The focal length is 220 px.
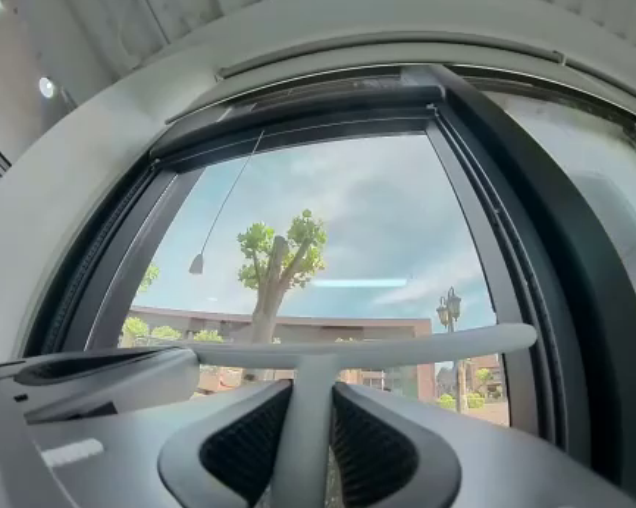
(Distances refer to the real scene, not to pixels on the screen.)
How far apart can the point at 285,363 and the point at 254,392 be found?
0.093 ft

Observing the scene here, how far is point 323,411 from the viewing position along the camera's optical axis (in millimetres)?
88

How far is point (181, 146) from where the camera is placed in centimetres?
55.3

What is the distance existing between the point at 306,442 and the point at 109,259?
0.64 meters

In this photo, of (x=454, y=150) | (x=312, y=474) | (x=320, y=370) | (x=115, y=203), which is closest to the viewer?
(x=312, y=474)

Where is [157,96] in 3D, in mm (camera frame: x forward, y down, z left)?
(621, -590, 577)

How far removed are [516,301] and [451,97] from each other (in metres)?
0.44

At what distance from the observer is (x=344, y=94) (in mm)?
448

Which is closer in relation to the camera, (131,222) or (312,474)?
(312,474)

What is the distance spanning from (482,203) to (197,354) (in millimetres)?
363

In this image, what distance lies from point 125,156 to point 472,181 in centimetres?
87.5

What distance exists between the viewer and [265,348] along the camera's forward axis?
0.11m

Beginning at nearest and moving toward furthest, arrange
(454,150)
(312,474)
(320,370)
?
(312,474) < (320,370) < (454,150)

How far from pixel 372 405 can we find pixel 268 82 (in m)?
0.75

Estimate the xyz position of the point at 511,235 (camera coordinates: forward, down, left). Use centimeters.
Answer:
(21.1, -2.6, -22.4)

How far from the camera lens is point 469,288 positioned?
291 millimetres

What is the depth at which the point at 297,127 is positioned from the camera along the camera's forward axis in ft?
1.56

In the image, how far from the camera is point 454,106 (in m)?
0.37

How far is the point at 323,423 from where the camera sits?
0.278 ft

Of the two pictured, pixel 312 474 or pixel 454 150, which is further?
pixel 454 150

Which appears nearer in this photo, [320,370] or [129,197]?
[320,370]

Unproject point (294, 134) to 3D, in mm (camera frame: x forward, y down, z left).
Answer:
(487, -279, 54)

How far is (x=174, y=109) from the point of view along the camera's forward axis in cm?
70.4
